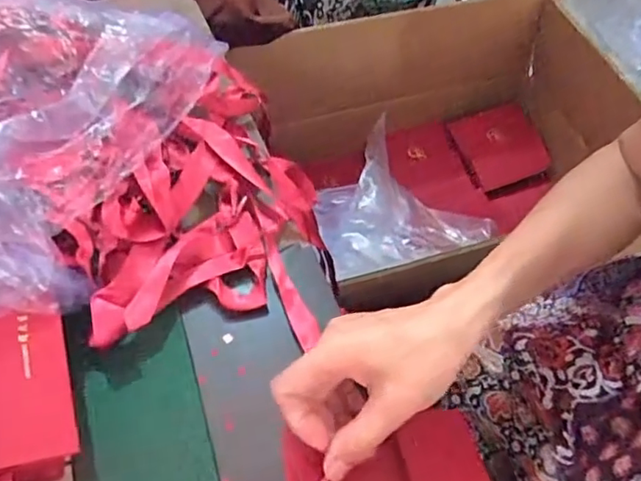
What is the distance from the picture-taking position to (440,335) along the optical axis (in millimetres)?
329

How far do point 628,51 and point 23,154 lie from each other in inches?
54.71

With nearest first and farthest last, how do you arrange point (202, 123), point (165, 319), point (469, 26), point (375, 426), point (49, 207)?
1. point (375, 426)
2. point (49, 207)
3. point (165, 319)
4. point (202, 123)
5. point (469, 26)

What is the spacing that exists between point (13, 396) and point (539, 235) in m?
0.34

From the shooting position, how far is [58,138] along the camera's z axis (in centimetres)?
37.3

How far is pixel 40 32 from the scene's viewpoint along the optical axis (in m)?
0.38

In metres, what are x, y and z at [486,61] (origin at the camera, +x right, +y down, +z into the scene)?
(0.266, -0.287, 0.868)

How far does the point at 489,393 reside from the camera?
0.47m

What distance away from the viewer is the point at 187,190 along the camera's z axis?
43.8 cm

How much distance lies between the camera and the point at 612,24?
129.4 cm

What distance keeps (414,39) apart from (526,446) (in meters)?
0.56

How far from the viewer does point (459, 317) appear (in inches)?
13.21

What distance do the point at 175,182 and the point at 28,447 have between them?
20.6 centimetres

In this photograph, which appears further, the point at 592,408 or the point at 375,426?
the point at 592,408

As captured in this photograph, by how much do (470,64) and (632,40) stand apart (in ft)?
2.11

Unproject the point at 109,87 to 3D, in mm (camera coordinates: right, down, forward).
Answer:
(-148, -108, 393)

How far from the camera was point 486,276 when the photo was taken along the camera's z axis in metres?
0.36

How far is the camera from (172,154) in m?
0.47

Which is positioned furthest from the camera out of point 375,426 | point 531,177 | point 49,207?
point 531,177

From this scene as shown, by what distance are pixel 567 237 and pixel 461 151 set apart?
568 mm

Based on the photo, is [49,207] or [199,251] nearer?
[49,207]

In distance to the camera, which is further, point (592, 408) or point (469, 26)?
point (469, 26)

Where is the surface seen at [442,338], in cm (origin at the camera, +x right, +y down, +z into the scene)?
(7.1, 5.7, 32.9)
